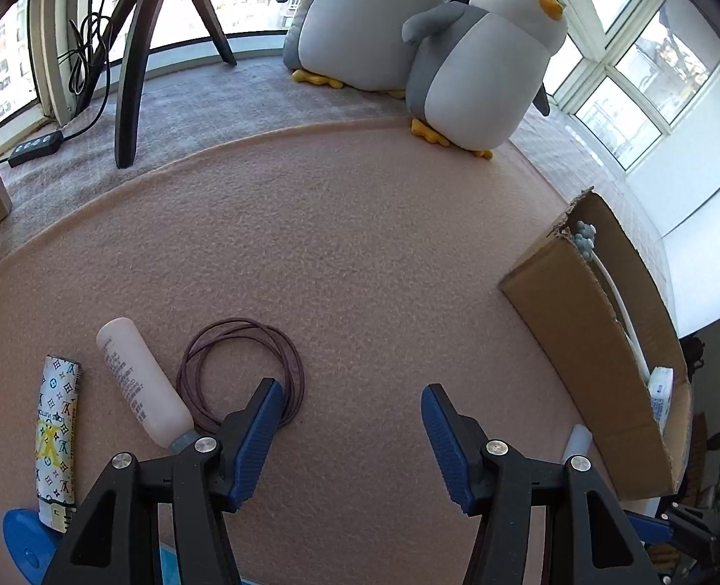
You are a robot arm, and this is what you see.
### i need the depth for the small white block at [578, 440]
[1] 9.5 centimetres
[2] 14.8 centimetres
2

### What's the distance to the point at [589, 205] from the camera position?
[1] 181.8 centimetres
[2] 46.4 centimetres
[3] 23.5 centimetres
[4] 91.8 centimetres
3

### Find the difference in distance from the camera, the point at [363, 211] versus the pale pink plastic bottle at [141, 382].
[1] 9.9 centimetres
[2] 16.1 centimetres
1

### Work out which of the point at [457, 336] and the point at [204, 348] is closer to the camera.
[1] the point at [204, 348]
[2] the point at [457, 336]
1

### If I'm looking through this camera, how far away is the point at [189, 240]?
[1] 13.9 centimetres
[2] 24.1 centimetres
1

